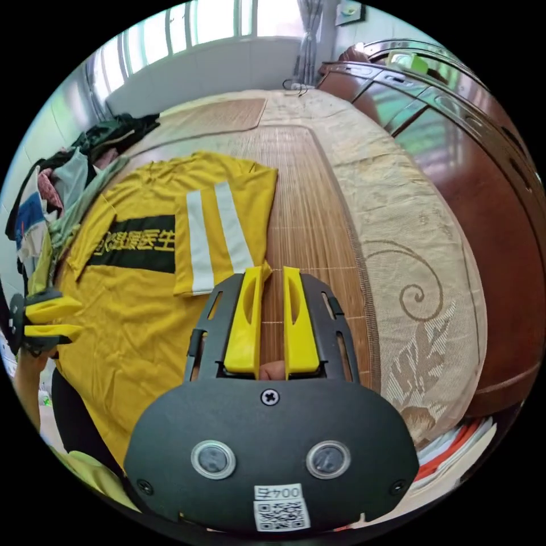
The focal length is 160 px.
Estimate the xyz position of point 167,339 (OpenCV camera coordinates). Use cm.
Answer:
(-14.4, 8.5, 17.6)

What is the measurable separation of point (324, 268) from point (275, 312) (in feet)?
0.299

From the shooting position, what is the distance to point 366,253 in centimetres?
21.6

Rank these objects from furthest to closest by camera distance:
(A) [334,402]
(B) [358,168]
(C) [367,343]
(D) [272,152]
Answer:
1. (D) [272,152]
2. (B) [358,168]
3. (C) [367,343]
4. (A) [334,402]

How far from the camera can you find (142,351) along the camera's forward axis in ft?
0.543

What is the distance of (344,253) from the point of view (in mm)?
220

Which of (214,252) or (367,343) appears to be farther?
(214,252)

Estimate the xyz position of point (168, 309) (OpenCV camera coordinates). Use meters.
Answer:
(-0.148, 0.046, 0.191)

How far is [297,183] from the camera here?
0.276 metres

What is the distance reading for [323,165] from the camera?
0.299 meters

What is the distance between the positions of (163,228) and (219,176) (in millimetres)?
158

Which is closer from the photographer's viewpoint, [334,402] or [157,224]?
[334,402]

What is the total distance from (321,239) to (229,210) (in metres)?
0.156

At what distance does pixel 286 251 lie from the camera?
0.734 feet

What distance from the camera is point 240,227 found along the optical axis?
0.751ft

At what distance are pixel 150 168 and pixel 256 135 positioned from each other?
32.9 cm

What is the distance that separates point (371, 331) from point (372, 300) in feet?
0.142

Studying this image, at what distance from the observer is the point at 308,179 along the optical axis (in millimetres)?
281

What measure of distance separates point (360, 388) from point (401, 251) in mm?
239

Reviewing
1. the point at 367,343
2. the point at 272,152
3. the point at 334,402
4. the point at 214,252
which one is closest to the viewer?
the point at 334,402

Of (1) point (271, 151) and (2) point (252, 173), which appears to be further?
(1) point (271, 151)

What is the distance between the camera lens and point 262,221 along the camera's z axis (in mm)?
228

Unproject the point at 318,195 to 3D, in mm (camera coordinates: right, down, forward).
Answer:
(82, -149, 263)
